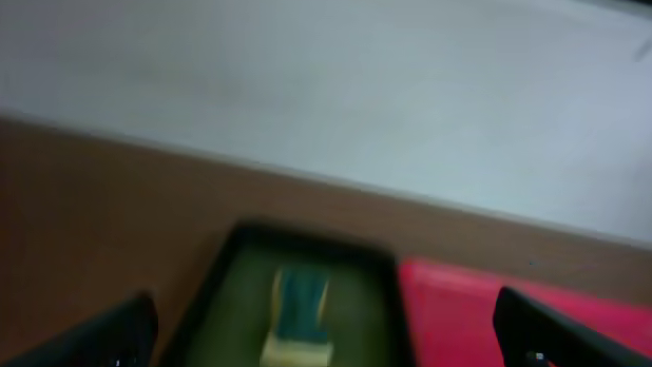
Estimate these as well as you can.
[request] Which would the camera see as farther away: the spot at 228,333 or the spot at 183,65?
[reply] The spot at 183,65 lies farther out.
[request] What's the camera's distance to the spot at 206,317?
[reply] I'd say 30.3 cm.
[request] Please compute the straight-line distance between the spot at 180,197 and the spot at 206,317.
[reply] roughly 22.7 cm
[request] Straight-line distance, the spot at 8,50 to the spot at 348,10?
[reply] I'd say 54.7 cm.
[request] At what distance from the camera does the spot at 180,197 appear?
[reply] I'd say 48.2 cm.
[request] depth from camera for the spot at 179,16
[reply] It's about 52.7 cm away.
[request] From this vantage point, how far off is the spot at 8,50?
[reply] Around 55.0 cm.
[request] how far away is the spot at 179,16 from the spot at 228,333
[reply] roughly 47.3 cm
